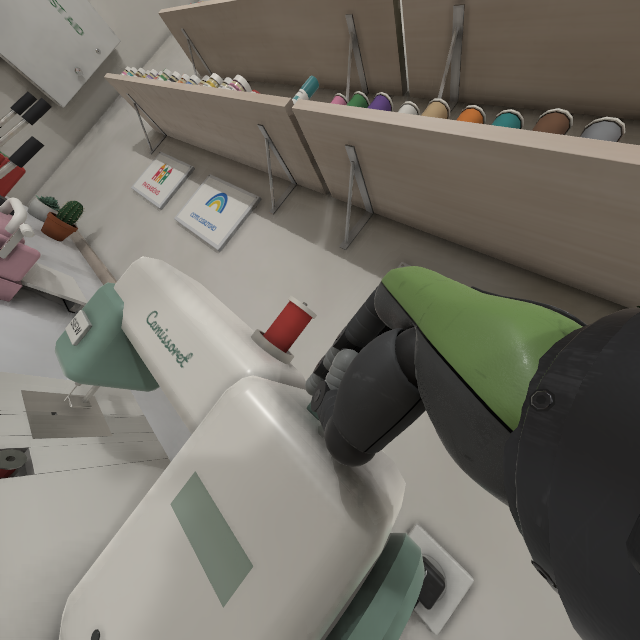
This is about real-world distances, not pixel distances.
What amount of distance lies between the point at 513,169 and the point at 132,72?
1.373m

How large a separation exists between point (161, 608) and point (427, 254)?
558mm

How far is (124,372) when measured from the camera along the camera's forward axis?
0.912 feet

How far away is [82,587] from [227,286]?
24.10 inches

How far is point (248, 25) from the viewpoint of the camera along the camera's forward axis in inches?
32.46

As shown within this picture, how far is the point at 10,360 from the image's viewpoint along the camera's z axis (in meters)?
0.399

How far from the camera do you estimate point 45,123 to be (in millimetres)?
1461

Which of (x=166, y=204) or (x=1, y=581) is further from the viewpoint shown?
(x=166, y=204)

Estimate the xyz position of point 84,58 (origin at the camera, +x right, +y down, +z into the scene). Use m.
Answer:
(-1.175, -1.305, 1.351)

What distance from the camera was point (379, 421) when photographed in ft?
0.299

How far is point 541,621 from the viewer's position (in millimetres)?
318

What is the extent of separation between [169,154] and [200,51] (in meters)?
0.429

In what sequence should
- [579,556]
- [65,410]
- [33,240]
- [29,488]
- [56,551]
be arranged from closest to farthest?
[579,556] < [56,551] < [29,488] < [65,410] < [33,240]

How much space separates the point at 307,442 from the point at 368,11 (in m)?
0.866

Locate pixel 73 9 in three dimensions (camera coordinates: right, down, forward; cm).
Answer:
(-114.5, -144.2, 125.7)

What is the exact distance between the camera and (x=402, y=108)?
16.82 inches

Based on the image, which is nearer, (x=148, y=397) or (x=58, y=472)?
(x=58, y=472)

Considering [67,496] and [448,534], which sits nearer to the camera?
[67,496]

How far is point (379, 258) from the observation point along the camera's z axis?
56.5cm

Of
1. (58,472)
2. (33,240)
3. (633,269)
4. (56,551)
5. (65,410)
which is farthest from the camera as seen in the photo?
(33,240)

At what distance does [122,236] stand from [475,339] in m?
1.262

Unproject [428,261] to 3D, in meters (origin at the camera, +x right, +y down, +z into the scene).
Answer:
(0.209, -0.113, 0.522)

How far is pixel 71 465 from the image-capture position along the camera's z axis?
24.9cm
